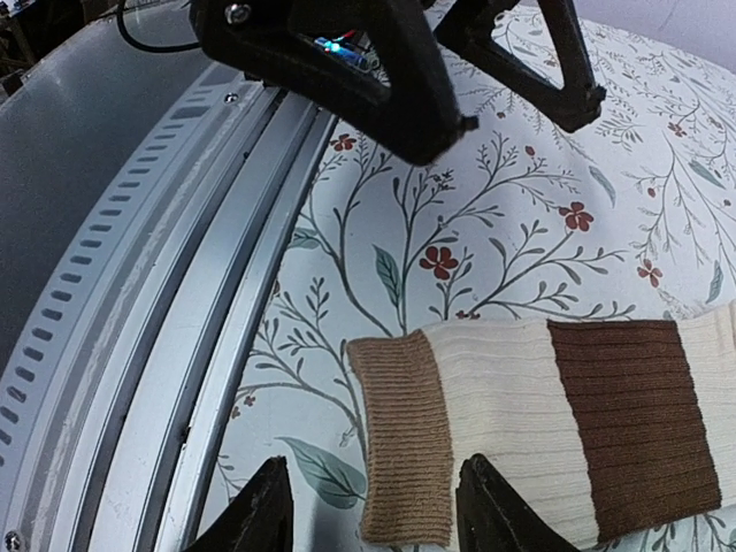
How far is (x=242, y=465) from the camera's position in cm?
11.7

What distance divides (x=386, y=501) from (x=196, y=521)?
67 millimetres

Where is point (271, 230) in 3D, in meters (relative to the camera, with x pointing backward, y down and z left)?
(-0.175, -0.020, 0.045)

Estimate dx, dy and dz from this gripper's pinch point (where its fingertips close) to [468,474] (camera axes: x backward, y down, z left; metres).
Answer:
(0.005, -0.002, -0.024)

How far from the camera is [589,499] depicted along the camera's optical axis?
0.089 meters

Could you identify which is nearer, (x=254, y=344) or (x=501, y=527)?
(x=501, y=527)

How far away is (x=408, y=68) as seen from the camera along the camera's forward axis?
65 millimetres

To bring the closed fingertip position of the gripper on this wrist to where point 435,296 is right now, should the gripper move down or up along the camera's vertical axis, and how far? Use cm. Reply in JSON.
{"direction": "up", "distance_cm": 4.4}

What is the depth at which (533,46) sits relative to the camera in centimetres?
28.8

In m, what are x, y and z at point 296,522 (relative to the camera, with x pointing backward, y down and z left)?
(-0.106, 0.079, 0.024)

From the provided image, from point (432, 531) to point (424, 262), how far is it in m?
0.103

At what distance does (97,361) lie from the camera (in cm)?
13.7

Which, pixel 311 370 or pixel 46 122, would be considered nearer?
pixel 311 370

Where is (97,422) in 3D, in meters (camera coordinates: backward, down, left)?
(-0.123, 0.060, 0.109)

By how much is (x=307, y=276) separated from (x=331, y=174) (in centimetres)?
6.3

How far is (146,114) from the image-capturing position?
24.4cm

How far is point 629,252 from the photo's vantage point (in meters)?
0.160

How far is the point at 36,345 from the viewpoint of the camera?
14.1 cm

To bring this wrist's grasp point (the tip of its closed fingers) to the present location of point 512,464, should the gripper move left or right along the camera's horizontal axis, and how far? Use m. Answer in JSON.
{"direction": "right", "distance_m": 0.039}

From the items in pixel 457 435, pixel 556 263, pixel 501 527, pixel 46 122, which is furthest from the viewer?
pixel 46 122

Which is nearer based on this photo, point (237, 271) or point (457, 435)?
point (457, 435)

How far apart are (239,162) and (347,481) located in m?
0.169

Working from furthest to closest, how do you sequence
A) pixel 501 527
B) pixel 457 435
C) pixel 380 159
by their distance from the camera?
pixel 380 159 → pixel 457 435 → pixel 501 527

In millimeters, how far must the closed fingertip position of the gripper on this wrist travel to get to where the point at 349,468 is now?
27

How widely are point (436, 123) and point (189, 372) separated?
0.411ft

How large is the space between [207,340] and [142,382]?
0.033 m

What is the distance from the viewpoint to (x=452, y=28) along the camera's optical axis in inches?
5.35
